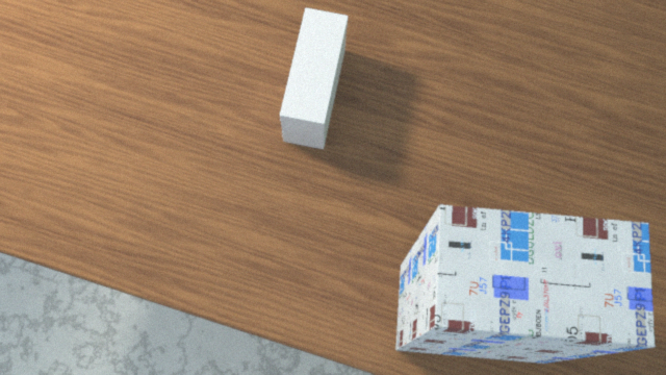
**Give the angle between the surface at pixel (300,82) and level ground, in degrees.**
0°.

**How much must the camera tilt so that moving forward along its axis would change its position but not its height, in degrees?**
73°.

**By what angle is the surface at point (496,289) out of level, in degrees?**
0°.

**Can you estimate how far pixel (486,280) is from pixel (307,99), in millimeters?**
313mm.

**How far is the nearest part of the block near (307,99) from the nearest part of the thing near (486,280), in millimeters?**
161mm.

